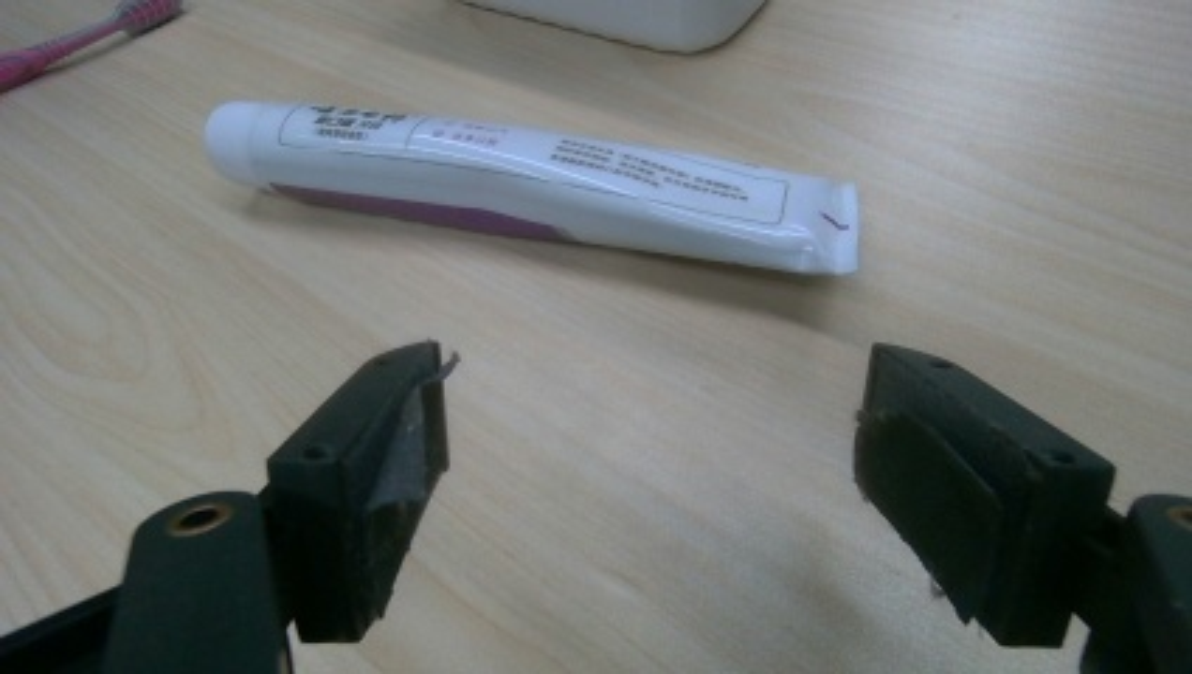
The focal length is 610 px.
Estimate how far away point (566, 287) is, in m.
0.173
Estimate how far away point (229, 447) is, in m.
0.159
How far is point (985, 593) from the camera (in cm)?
6.8
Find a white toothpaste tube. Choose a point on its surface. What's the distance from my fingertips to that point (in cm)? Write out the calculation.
Where the fingertips would meet: pixel (643, 372), depth ≈ 11.2 cm
White toothpaste tube: pixel (535, 183), depth ≈ 16.4 cm
Forward = object depth − fingertip depth = 16.4 − 11.2 = 5.2 cm
Right of the fingertips ≈ -2.5 cm
Down from the fingertips ≈ -4.7 cm
Total distance = √(forward² + right² + down²) = √(5.2² + (-2.5)² + (-4.7)²) = 7.4 cm
